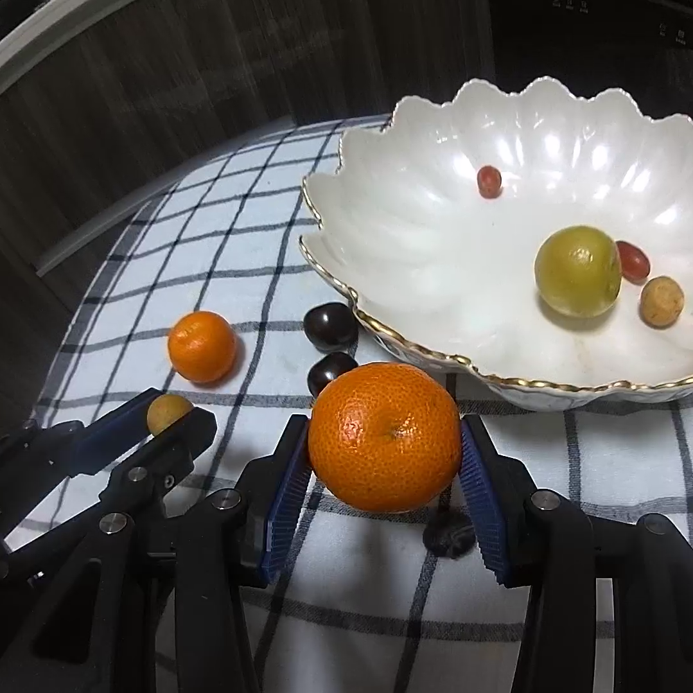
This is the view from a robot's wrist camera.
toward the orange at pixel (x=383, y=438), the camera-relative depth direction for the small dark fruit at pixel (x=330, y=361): closer
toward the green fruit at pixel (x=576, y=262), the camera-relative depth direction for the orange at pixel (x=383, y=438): farther
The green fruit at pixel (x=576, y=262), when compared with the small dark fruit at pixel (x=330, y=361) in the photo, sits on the right.
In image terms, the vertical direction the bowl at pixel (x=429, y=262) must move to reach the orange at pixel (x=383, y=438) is down.
